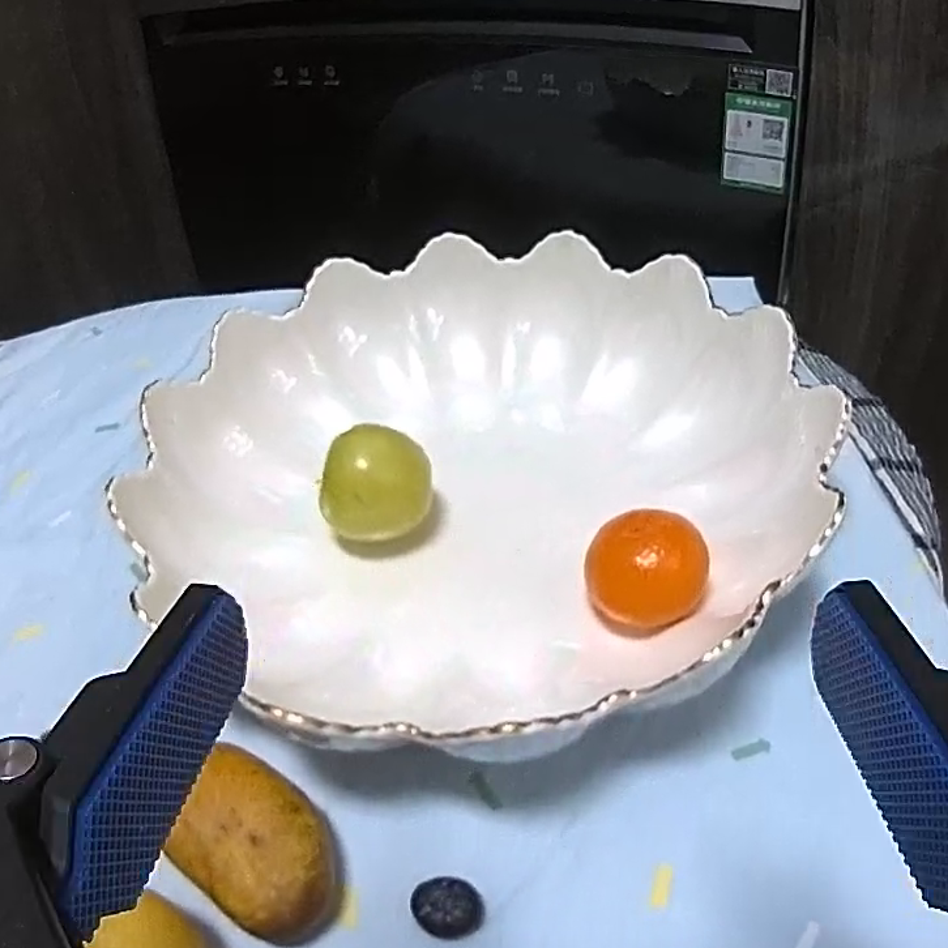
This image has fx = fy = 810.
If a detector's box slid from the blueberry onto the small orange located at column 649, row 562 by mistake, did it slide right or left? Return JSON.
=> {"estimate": "right"}
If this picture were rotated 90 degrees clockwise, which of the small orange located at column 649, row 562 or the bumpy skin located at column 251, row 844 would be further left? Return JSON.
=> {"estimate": "the bumpy skin"}
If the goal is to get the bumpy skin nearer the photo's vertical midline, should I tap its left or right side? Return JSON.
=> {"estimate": "left"}
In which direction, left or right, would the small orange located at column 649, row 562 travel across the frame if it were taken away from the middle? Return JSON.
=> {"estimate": "right"}
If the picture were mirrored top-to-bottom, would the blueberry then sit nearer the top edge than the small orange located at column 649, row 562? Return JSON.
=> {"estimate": "yes"}
